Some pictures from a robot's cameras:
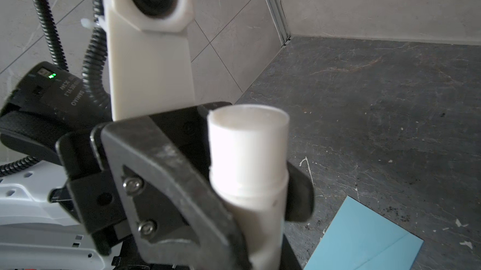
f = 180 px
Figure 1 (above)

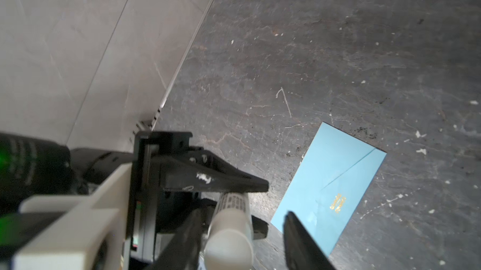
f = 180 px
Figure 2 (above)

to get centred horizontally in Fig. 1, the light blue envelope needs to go left.
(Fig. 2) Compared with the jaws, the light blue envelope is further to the right in the image.
